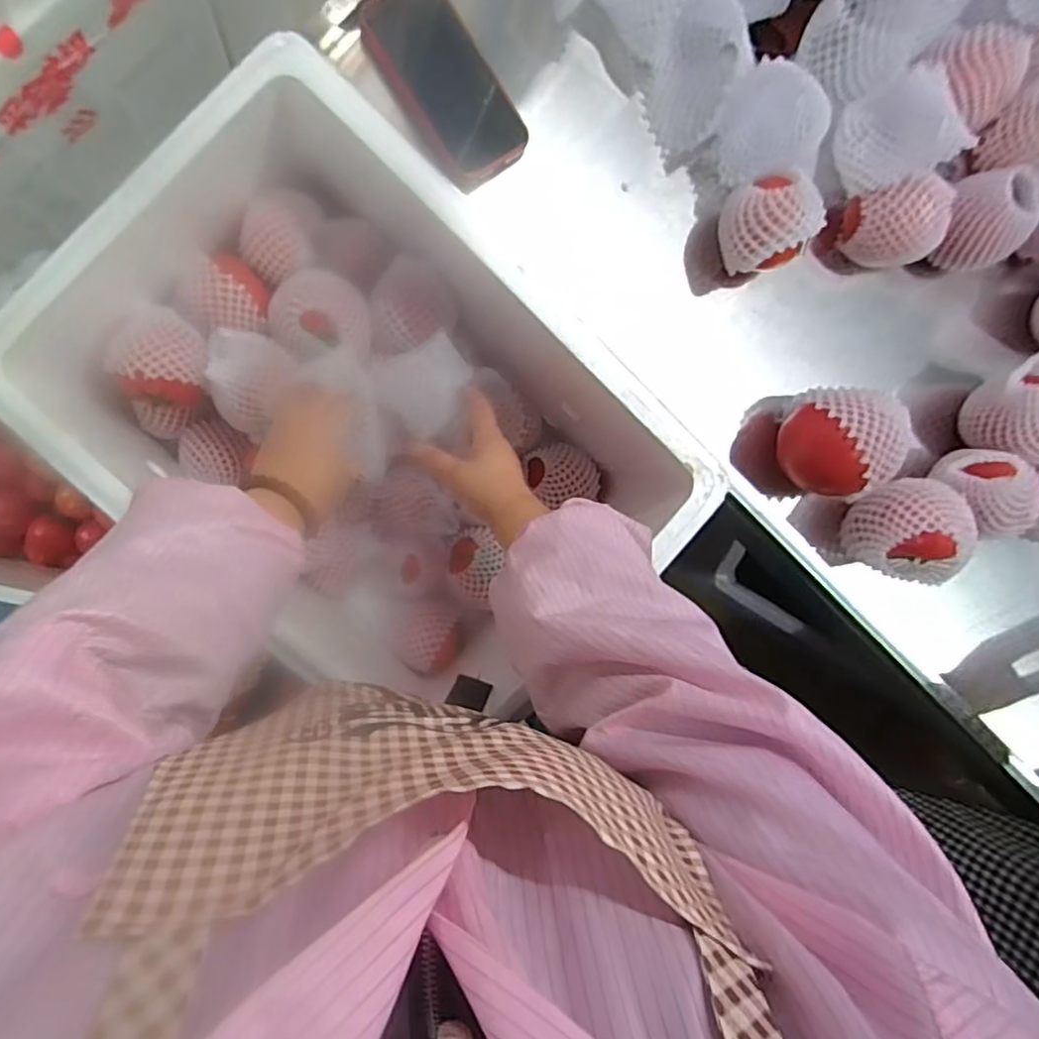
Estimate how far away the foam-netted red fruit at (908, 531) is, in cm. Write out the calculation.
Edge pixels: (838, 533), (978, 532)
Real span ≈ 12.5 cm
Span in pixels = √((978 − 838)² + (533 − 532)²) = 140 px
Focal length ≈ 620 px
Depth = focal length × real span / span in pixels = 620 × 12.5 / 140 = 55.4 cm
